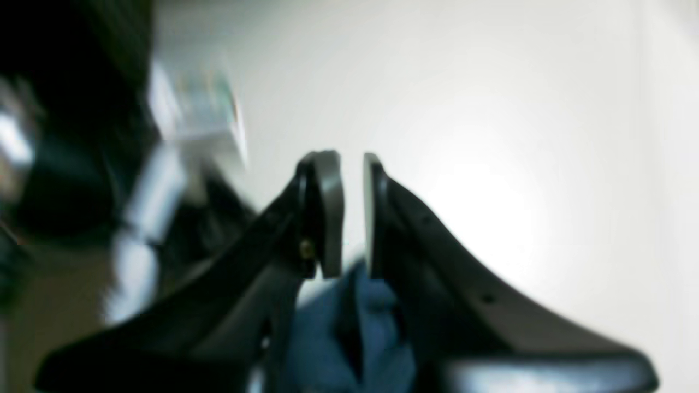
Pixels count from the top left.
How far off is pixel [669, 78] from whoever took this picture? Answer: about 11.8 inches
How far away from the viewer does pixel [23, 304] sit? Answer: about 8.3 inches
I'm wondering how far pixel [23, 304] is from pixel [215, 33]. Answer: about 12.3 inches
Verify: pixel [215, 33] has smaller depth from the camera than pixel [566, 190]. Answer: no
